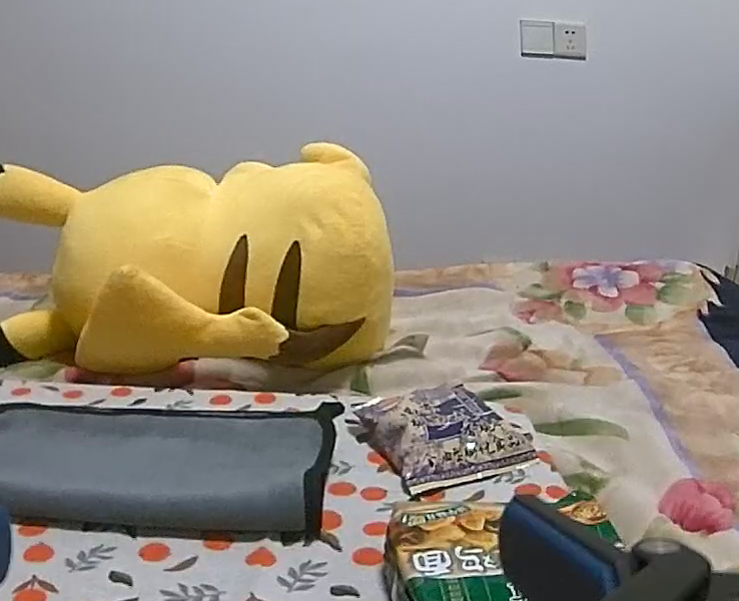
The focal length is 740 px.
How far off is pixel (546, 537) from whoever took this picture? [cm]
11 centimeters from the camera.
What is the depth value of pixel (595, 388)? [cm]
The depth is 75 centimeters.
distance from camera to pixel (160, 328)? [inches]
That's 27 inches.
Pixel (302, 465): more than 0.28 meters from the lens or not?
yep
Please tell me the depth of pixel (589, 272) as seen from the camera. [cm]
Estimated at 110 centimeters.
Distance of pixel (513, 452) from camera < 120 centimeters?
yep
